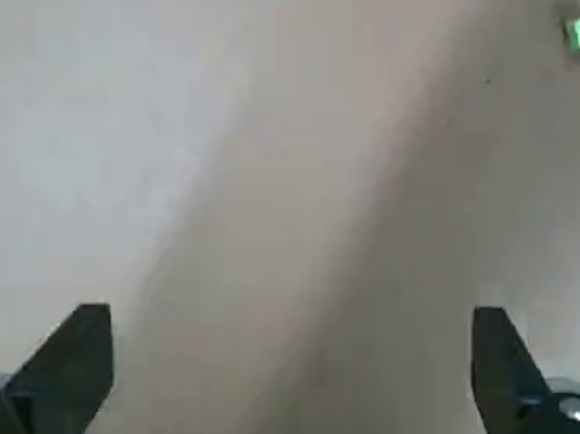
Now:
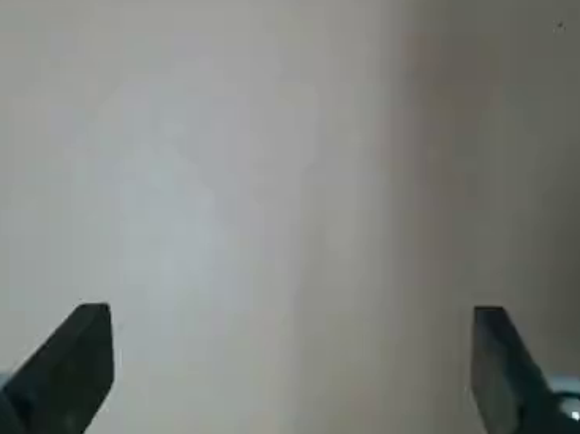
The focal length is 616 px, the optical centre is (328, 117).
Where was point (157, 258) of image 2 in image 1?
out of view
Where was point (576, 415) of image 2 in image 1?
on the gripper
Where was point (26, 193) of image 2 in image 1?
out of view
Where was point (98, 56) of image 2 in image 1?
out of view
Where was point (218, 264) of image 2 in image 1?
[29, 206]
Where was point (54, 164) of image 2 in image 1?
out of view
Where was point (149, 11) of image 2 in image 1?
out of view
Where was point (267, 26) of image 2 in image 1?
out of view
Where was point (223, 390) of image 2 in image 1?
out of view
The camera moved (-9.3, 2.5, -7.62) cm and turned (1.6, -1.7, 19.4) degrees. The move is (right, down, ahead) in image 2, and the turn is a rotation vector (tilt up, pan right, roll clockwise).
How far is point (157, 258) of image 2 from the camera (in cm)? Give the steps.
Same point in image 1: out of view, so can't triangulate
Depth by eye ≈ 61.1 cm
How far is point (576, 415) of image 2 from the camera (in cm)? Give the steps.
Same point in image 1: it moves with the camera, so can't triangulate
Depth by eye ≈ 9.3 cm
